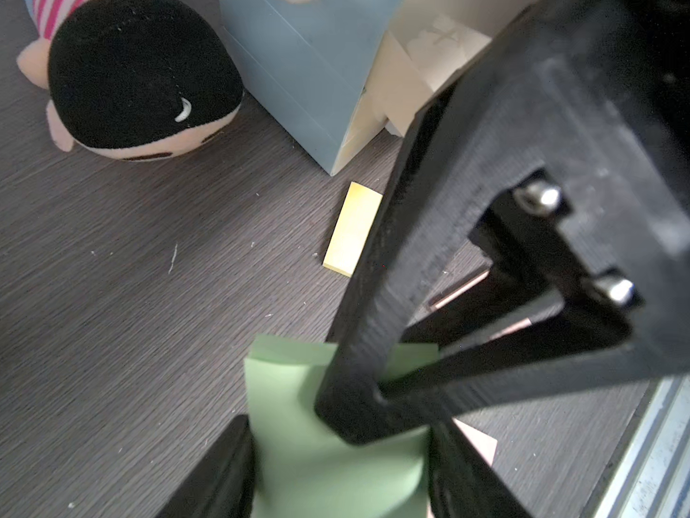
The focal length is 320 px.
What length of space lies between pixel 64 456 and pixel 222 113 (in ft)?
0.79

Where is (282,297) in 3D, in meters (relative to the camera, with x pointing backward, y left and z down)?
(-0.261, 0.051, 0.029)

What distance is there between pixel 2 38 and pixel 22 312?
0.22 metres

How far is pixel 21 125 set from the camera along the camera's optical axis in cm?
24.3

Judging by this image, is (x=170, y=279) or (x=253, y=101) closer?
(x=170, y=279)

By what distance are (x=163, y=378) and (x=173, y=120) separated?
0.17 metres

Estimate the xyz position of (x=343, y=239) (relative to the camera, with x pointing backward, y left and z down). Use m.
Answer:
(-0.275, 0.001, -0.016)

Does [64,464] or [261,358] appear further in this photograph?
[64,464]

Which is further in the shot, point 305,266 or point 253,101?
point 253,101

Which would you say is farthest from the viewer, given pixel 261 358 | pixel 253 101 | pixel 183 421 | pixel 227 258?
pixel 253 101

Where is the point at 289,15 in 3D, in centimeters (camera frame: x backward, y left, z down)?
(-18.9, 3.4, -13.8)

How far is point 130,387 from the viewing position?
8.73 inches

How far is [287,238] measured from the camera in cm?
27.4

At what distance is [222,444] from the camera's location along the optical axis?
0.259 ft

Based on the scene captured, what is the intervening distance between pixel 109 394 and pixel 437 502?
0.23m

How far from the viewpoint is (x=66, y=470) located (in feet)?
0.67

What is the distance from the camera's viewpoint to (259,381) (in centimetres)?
7.9

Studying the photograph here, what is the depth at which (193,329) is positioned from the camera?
24.0cm

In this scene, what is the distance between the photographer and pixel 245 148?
28.3 centimetres

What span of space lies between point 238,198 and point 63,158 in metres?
0.14

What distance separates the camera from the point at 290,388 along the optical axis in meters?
0.08

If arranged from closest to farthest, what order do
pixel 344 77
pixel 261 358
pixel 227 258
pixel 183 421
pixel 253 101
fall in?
pixel 261 358, pixel 344 77, pixel 183 421, pixel 227 258, pixel 253 101

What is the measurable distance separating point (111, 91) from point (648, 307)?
0.799 feet
